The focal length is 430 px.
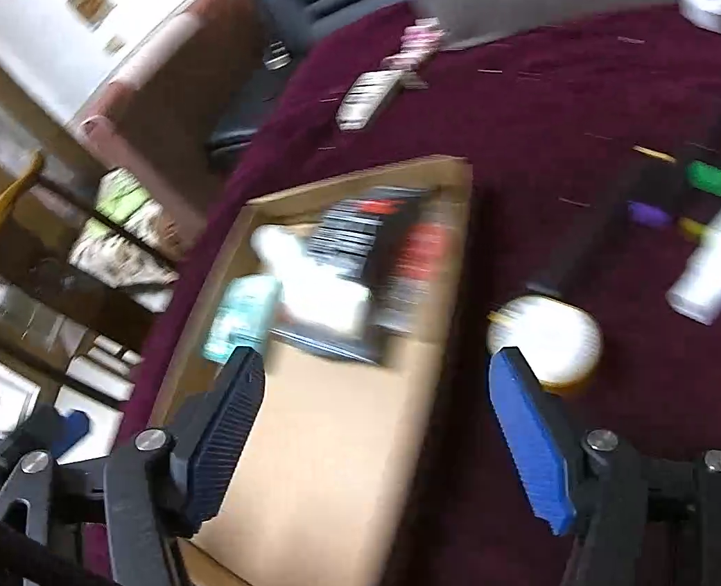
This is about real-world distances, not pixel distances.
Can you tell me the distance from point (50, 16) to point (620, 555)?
9.942ft

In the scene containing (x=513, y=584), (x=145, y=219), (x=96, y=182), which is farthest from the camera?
(x=96, y=182)

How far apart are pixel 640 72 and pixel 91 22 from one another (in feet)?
8.755

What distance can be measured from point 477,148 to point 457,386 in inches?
7.34

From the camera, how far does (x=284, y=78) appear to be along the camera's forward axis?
4.342 feet

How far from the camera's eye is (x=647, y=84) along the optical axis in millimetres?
243

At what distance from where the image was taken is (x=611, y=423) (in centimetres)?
17.2

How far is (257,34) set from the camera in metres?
1.488

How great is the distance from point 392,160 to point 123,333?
747 mm

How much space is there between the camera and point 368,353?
251 millimetres

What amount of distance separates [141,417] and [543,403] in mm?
378

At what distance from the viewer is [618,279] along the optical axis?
20.2 cm

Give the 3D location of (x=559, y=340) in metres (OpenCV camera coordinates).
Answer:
(0.089, 0.023, 0.177)

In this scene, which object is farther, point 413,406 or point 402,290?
point 402,290

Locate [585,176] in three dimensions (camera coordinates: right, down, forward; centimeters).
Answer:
(14.7, -7.3, 24.3)

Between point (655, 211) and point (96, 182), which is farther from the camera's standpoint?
point (96, 182)

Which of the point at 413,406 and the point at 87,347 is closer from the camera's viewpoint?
the point at 413,406

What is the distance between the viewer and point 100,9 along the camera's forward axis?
1632 millimetres

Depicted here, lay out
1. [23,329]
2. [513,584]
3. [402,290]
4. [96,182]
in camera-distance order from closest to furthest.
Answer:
[513,584], [402,290], [23,329], [96,182]

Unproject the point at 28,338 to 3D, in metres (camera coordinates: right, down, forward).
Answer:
(-2.254, 0.378, 2.253)

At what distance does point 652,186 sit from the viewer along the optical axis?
201 millimetres

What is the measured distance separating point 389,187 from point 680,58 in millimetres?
269

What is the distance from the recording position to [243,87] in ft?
4.706
